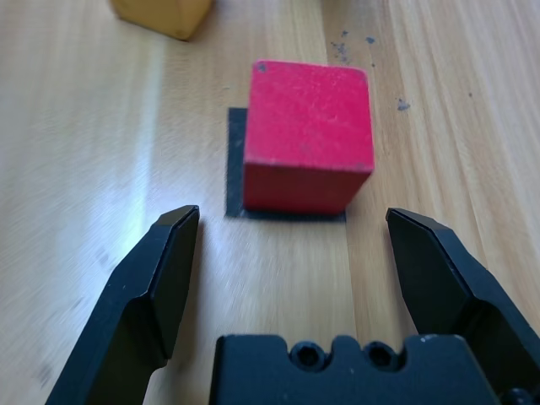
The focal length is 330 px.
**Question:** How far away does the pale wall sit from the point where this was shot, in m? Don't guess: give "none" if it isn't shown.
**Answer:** none

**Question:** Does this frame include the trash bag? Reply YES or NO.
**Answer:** NO

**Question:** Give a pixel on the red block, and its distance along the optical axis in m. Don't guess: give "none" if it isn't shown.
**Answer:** (309, 136), 0.107m

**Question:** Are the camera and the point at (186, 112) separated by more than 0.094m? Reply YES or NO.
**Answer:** YES

